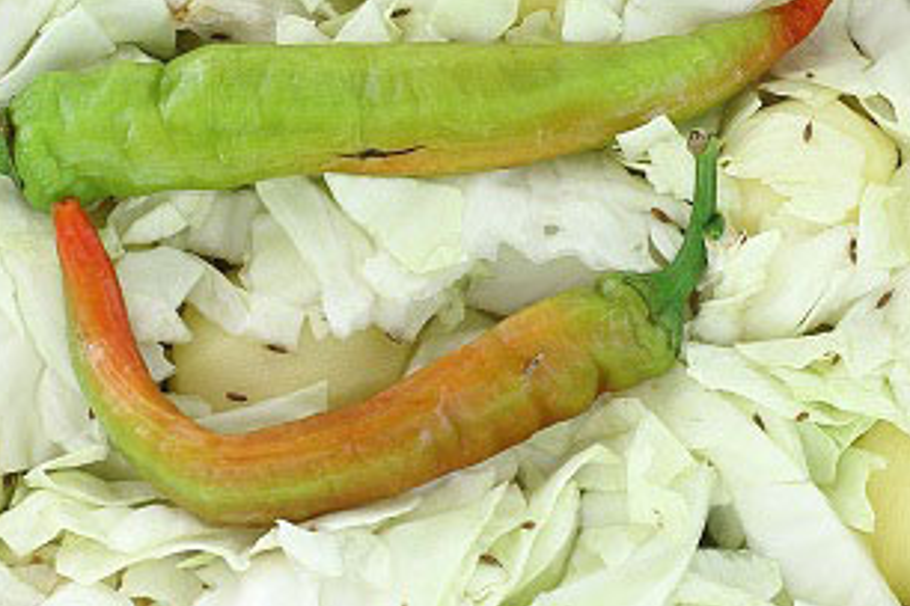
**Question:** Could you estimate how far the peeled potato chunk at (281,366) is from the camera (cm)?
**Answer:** It's about 61.1 cm away.

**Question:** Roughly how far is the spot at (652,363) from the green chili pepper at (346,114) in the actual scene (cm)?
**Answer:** Around 7.4 cm, point to point.

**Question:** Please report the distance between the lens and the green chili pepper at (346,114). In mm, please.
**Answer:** Around 596 mm.

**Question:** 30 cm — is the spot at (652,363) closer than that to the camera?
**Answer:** No.

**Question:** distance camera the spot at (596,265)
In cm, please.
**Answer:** The spot at (596,265) sits about 60.5 cm away.

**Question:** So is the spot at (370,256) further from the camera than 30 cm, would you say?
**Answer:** Yes.

